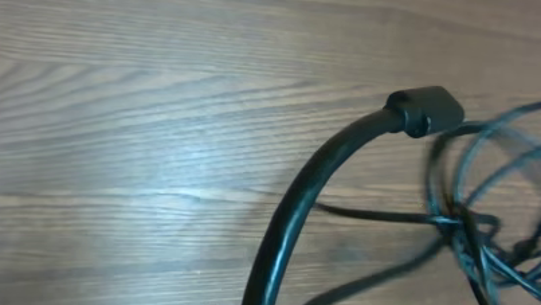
Query: Pixel (x=234, y=152) or pixel (x=490, y=239): which one is nearer the camera? Use a full sentence.
Result: Of pixel (x=490, y=239) and pixel (x=234, y=152), the one nearer the lens is pixel (x=234, y=152).
Query: Depth-wise, pixel (x=167, y=253) or pixel (x=364, y=198): which comes first? Use a full sentence.
Result: In the comparison between pixel (x=167, y=253) and pixel (x=364, y=198), the closer to the camera is pixel (x=167, y=253).
Query: How far apart are pixel (x=473, y=249) and pixel (x=490, y=239) in real space, point to point? Use a full sentence.
Result: The distance from pixel (x=473, y=249) to pixel (x=490, y=239) is 4 cm.
